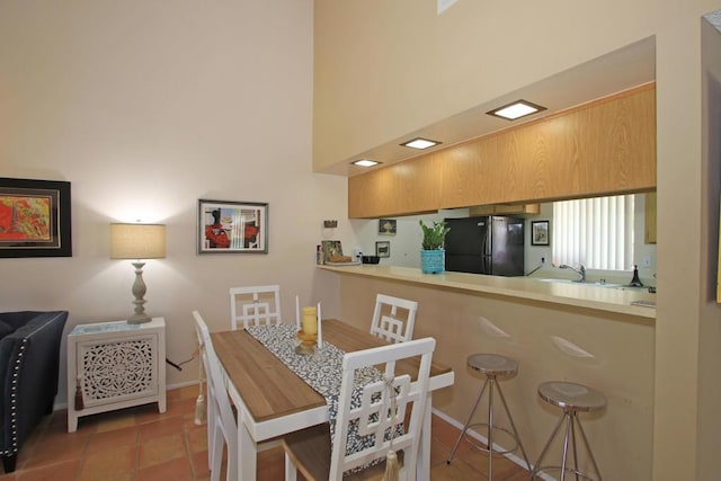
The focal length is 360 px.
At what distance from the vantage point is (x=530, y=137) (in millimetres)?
2264

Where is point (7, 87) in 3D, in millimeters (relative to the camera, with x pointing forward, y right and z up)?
(2688, -2628, 1140)

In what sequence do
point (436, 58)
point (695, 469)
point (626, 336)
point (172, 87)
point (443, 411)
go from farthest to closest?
point (172, 87), point (443, 411), point (436, 58), point (626, 336), point (695, 469)

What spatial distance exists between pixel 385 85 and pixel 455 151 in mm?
738

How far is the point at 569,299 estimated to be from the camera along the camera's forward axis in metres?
1.72

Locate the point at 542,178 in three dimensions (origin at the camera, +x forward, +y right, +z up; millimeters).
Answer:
(2199, 1108, 377)

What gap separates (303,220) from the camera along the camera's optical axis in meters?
3.90

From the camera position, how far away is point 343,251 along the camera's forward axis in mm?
4113

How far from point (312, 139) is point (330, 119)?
1.36 ft

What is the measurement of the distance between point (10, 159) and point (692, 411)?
13.8 feet

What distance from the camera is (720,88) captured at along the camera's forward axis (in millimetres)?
1406

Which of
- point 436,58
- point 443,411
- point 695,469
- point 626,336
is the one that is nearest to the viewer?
point 695,469

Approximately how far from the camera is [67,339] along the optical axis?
8.91 feet

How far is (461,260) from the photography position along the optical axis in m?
4.91

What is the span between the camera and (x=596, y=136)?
6.34ft

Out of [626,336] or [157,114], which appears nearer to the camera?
[626,336]

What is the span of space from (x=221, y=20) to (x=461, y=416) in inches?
159

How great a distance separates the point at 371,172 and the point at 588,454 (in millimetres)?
2865

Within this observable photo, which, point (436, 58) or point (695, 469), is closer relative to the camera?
point (695, 469)

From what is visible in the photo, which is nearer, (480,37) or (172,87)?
(480,37)

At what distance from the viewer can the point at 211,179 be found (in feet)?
11.2

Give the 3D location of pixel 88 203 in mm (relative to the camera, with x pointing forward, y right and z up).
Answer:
(2922, -2201, 301)

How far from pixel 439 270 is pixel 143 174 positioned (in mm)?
2650
